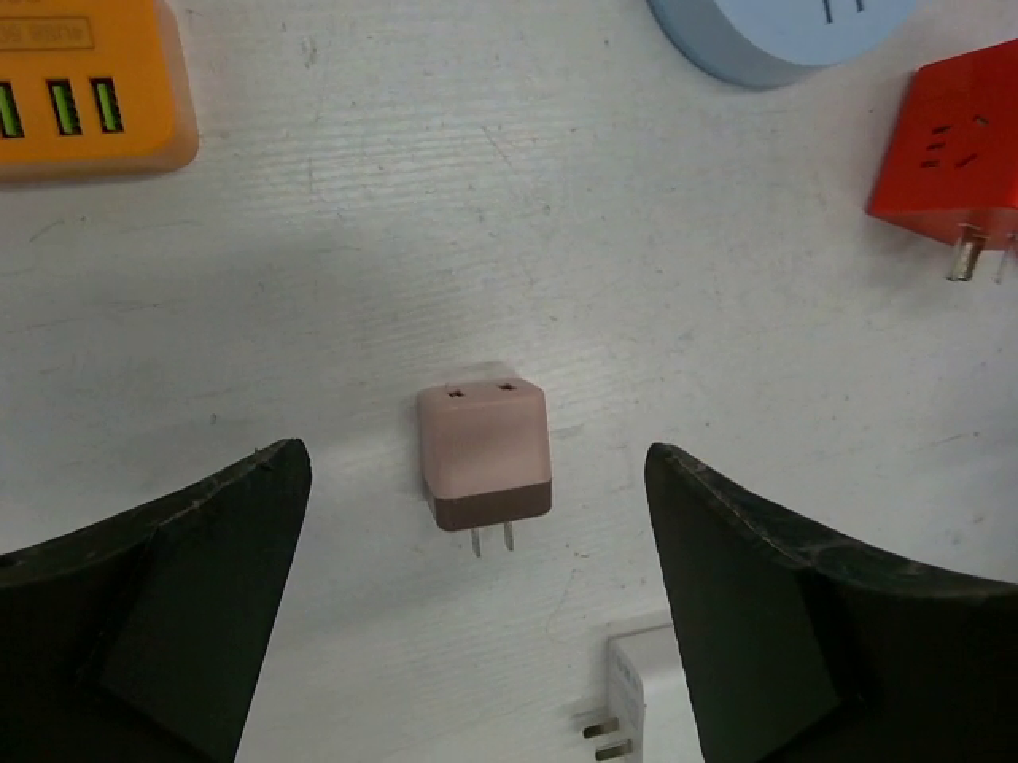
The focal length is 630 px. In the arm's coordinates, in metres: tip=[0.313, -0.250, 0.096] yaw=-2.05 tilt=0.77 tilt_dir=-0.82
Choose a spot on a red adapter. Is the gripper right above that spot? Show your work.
Red adapter: at (948, 175)
Where the gripper would land: (425, 409)
Offset right in the image ≈ 0.189 m
Offset up in the image ≈ 0.080 m
Image right, in the arm's axes = (cos(yaw), sin(yaw)) = (cos(-2.05), sin(-2.05)) = (-0.461, -0.887)
Image up, in the arm's axes = (-sin(yaw), cos(yaw)) = (0.887, -0.461)
Move = offset right · image right + offset up · image up = 0.189 · (-0.461, -0.887) + 0.080 · (0.887, -0.461) = (-0.016, -0.205) m
Target = tip + move = (0.313, -0.250) + (-0.016, -0.205) = (0.297, -0.455) m
Length of the move = √((-0.016)² + (-0.205)²) = 0.206 m
Lined up (within 0.02 m)? 0.206 ≥ 0.02, so no
